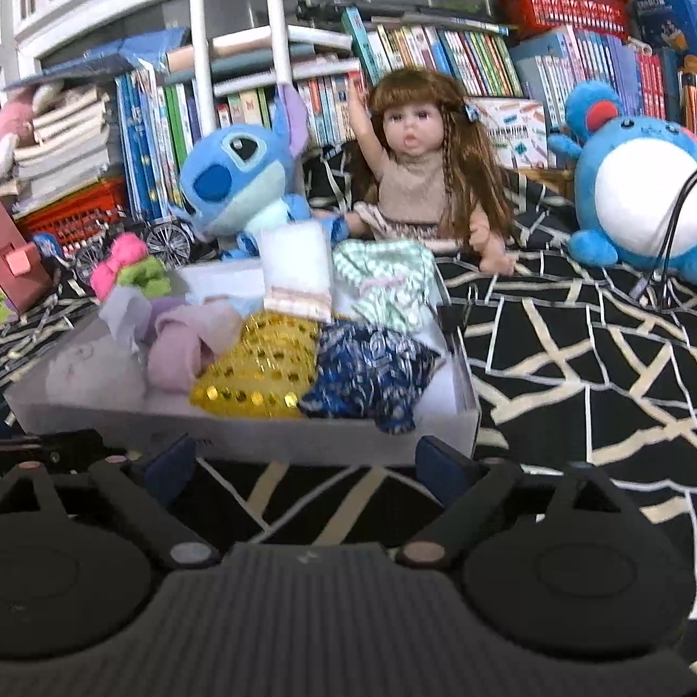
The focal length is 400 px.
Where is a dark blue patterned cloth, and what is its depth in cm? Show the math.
Position in the image: (374, 373)
Edge pixels: (316, 362), (420, 395)
Size in the image = √((420 - 316)² + (395 - 362)²) = 109 px
Actual size ≈ 6.0 cm
Depth = focal length × actual size / size in the image = 400 × 6.0 / 109 = 22.0 cm
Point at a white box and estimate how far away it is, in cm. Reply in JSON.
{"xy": [136, 417], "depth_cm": 20.1}
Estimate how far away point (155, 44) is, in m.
0.56
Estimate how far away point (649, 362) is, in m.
0.21
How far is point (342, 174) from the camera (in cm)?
49.4
